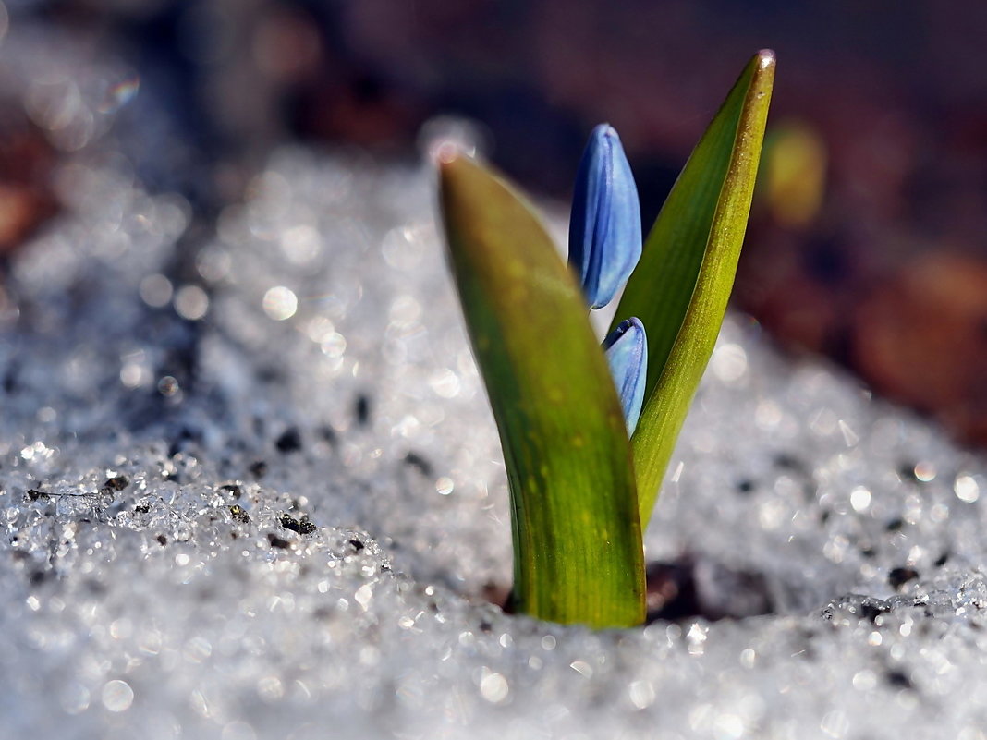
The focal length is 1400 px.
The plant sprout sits 115 mm from the camera.
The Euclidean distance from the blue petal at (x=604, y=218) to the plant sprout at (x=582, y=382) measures 16 mm.
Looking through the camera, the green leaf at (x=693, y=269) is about 127 mm away.
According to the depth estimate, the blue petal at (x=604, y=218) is 121 mm from the camera.
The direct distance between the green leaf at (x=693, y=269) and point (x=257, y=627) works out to 52 mm.
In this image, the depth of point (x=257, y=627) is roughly 131 mm.
